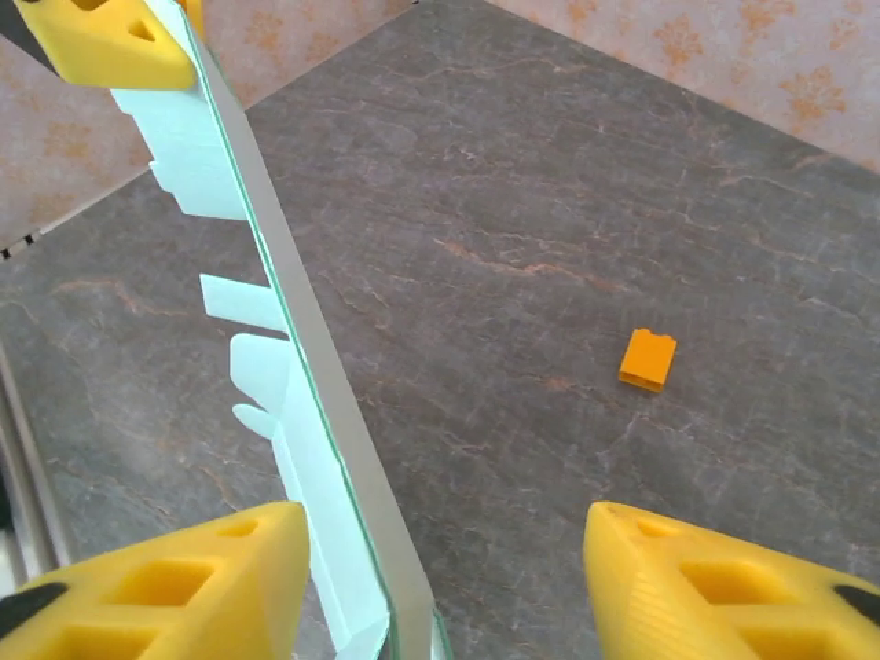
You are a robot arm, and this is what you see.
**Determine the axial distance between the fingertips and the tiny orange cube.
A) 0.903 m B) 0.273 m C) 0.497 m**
B) 0.273 m

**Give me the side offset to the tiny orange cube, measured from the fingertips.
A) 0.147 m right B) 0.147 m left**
A) 0.147 m right

